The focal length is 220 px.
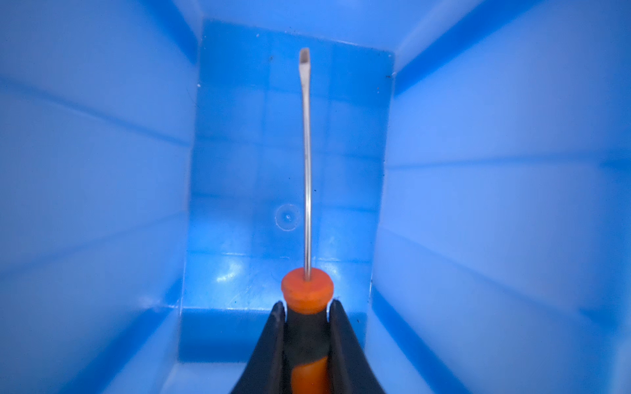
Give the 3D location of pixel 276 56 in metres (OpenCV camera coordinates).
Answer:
(-0.020, -0.078, 0.139)

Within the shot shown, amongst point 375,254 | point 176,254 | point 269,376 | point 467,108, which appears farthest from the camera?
point 375,254

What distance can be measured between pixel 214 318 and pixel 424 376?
0.401 feet

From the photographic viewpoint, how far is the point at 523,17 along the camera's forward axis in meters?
0.069

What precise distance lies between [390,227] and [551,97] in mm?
92

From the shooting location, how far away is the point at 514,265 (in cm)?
6.7

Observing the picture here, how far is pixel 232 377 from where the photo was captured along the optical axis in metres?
0.142

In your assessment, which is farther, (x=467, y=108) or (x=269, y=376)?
(x=467, y=108)

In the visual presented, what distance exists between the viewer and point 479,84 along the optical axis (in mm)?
84

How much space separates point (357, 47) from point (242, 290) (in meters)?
0.166

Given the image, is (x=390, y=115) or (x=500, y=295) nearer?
(x=500, y=295)

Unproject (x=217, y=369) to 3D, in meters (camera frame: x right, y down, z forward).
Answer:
(-0.059, 0.109, 0.143)

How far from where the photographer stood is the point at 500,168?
0.241 ft

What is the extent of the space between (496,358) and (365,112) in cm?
12.7

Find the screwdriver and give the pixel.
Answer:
(308, 218)

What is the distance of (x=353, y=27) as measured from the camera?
0.421 feet

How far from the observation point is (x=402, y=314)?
0.119 metres

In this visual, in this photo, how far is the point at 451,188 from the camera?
3.67 inches
